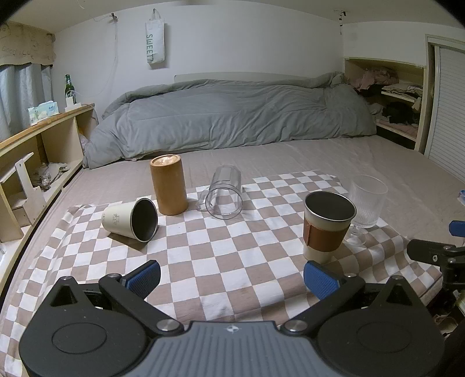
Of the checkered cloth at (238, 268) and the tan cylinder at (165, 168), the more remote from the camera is the tan cylinder.
